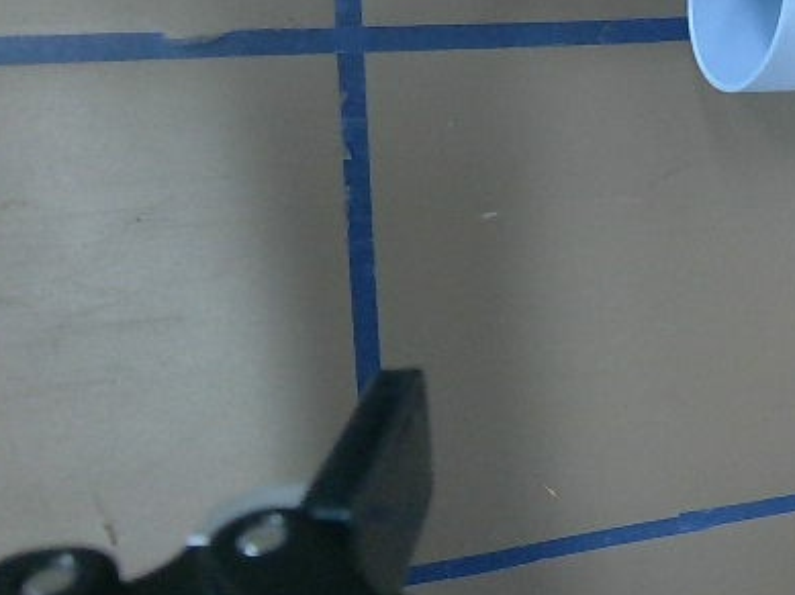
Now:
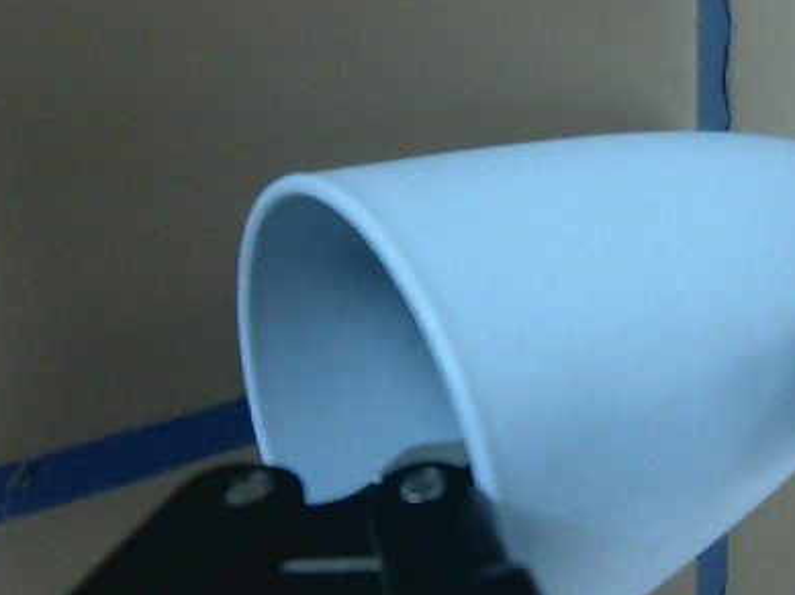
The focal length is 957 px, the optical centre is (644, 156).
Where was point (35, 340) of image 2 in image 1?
out of view
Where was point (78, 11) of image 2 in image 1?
out of view
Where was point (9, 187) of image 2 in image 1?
out of view
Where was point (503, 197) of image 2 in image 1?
out of view
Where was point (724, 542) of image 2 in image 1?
out of view
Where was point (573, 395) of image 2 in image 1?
out of view
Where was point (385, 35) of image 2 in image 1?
out of view
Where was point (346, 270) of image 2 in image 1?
out of view
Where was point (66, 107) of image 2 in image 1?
out of view
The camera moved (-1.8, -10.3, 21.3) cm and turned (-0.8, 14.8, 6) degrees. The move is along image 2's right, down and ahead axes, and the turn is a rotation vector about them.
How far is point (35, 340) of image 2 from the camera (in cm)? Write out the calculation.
In image 1: out of view, so can't triangulate
Estimated depth ~ 15.2 cm
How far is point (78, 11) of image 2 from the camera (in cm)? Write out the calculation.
In image 1: out of view, so can't triangulate
Estimated depth ~ 14.5 cm
